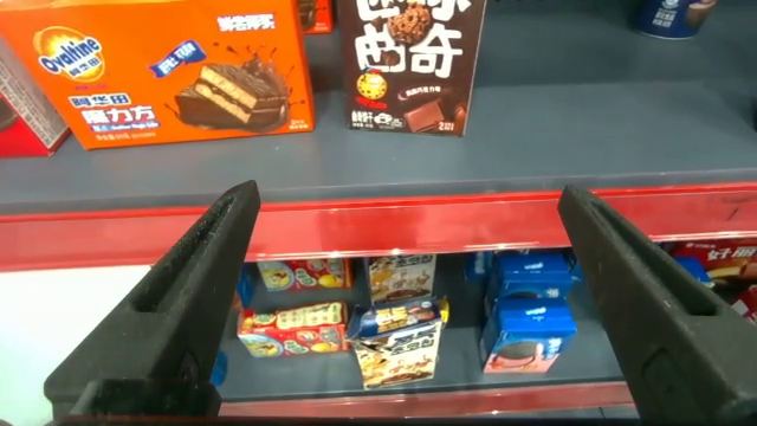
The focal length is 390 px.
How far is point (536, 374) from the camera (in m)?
0.589
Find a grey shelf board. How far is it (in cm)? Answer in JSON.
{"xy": [610, 108], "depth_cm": 32.5}
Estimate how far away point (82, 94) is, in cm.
26.2
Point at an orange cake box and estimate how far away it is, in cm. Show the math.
Location: (159, 71)
Edge pixels: (31, 74), (308, 74)
Apparent size = 308 - 31 = 277 px
Real size ≈ 17.5 cm
Distance from the camera = focal length · real size / apparent size = 390 · 17.5 / 277 = 24.6 cm
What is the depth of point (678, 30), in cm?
39.8
